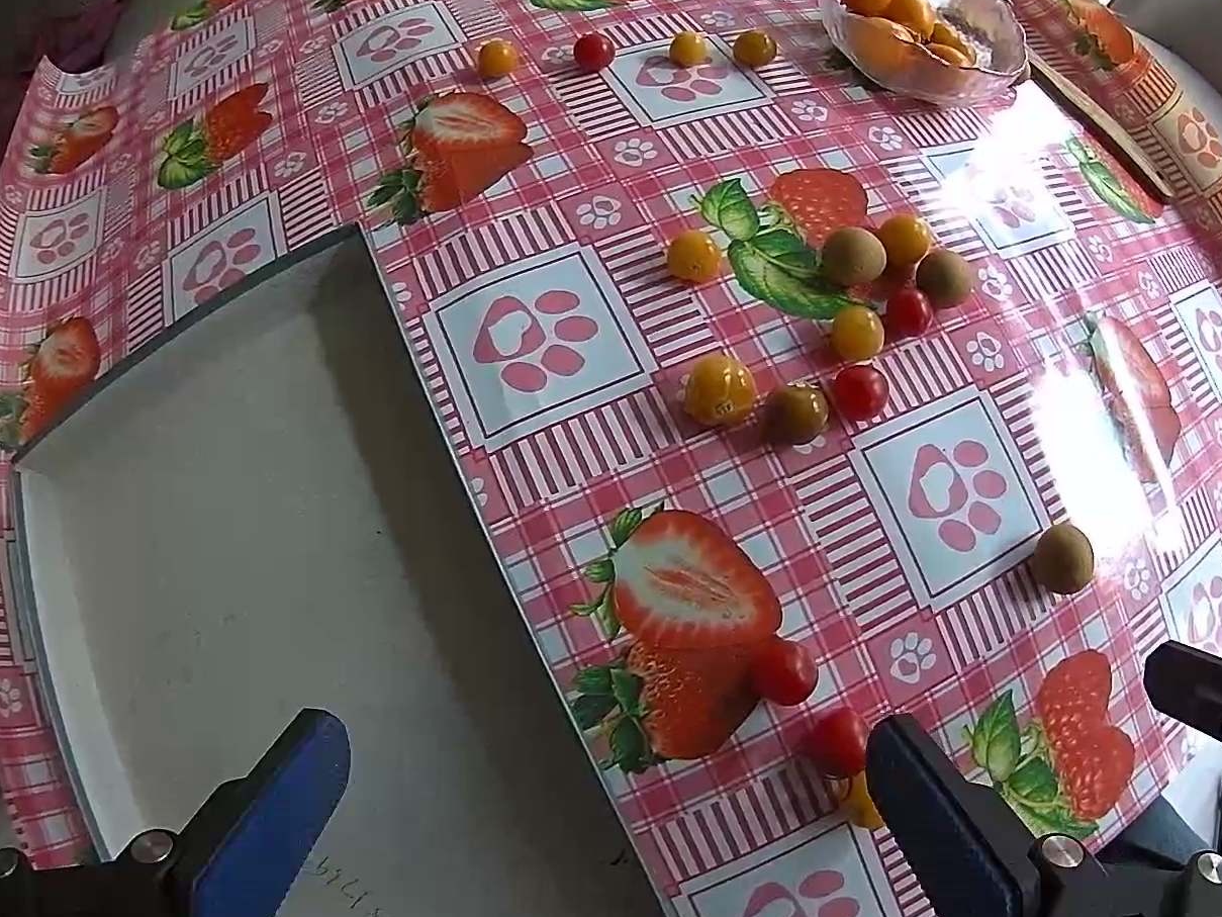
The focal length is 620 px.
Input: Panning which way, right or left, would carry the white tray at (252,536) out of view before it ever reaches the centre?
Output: right
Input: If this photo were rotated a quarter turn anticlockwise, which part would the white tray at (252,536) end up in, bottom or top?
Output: bottom
